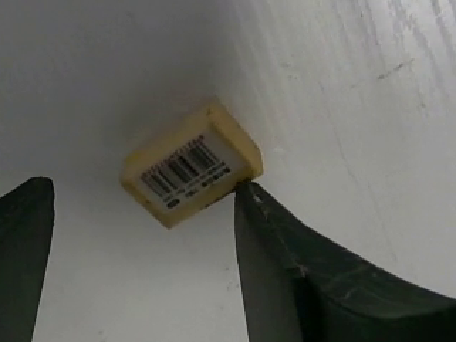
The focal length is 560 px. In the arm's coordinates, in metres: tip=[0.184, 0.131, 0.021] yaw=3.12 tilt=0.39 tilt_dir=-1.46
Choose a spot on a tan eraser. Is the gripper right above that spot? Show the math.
Tan eraser: pixel (192, 163)
Going straight down, the gripper lands at: (141, 189)
Gap right in the picture ≈ 0.014 m
Gap up in the picture ≈ 0.009 m
Picture right, in the arm's axes = (cos(yaw), sin(yaw)) = (cos(3.12), sin(3.12)) = (-1.000, 0.022)
Picture up, in the arm's axes = (-sin(yaw), cos(yaw)) = (-0.022, -1.000)
Move = gap right × picture right + gap up × picture up = 0.014 × (-1.000, 0.022) + 0.009 × (-0.022, -1.000) = (-0.014, -0.009) m
Goal = tip + move = (0.184, 0.131) + (-0.014, -0.009) = (0.170, 0.122) m
Distance to move = √((-0.014)² + (-0.009)²) = 0.017 m
Lined up (within 0.02 m)? 0.017 < 0.02, so yes
